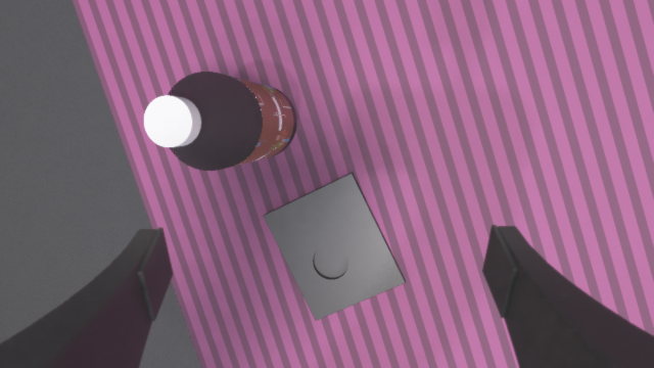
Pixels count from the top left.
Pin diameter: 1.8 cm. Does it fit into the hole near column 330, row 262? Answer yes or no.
yes
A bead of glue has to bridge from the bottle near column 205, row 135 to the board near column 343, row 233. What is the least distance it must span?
roughly 4.7 cm
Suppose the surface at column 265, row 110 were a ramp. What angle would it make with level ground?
roughly 90°
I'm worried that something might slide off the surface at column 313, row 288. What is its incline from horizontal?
roughly 0°
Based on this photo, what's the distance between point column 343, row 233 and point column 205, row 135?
roughly 19.8 cm
